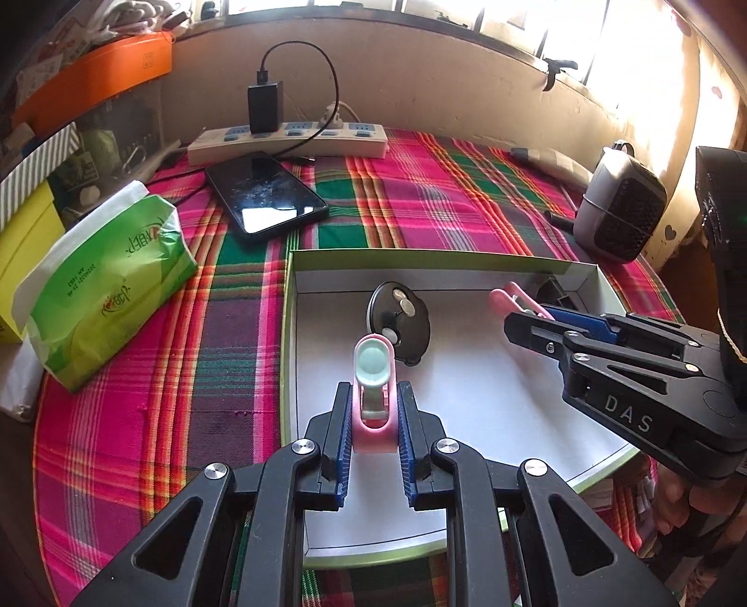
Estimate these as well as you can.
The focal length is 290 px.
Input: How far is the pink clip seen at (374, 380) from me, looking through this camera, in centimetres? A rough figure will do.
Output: 11 centimetres
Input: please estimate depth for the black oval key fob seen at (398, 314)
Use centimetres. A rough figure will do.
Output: 14 centimetres
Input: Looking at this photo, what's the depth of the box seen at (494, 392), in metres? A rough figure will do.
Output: 0.15 metres
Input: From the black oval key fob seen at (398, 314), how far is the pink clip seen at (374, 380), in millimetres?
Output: 44 millimetres
